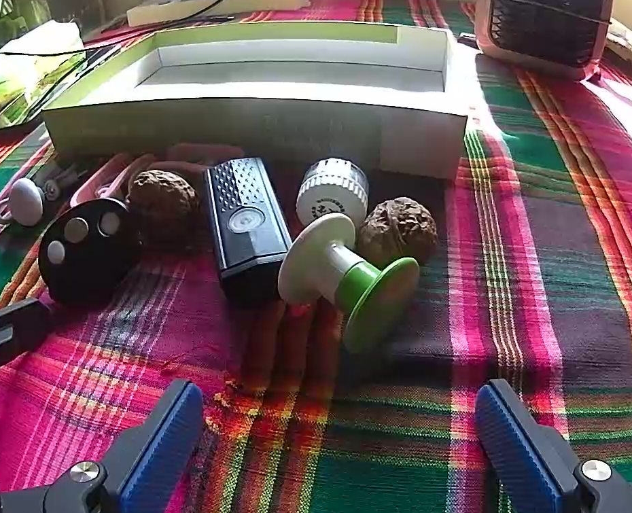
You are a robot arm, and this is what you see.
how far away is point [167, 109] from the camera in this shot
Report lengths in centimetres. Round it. 19
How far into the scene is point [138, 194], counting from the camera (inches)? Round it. 6
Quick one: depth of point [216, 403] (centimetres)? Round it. 12
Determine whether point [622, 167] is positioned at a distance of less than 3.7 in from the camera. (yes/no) no
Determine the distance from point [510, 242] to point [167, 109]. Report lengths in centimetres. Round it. 17
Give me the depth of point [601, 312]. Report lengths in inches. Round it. 5
